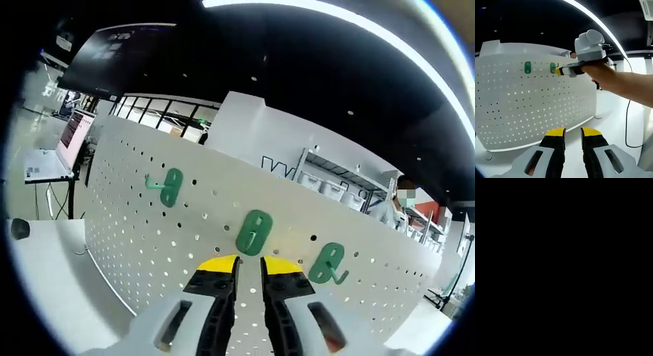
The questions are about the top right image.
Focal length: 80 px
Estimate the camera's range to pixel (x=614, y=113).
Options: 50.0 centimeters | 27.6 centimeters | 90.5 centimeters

50.0 centimeters

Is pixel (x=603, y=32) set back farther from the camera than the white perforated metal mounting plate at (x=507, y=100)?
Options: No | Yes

Yes

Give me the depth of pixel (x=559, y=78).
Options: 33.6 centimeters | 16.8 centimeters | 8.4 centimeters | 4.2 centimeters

33.6 centimeters

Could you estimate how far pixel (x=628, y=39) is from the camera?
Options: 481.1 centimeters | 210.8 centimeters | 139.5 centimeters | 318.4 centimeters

210.8 centimeters

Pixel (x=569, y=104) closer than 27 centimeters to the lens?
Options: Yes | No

No

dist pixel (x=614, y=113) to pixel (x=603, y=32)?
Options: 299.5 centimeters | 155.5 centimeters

299.5 centimeters

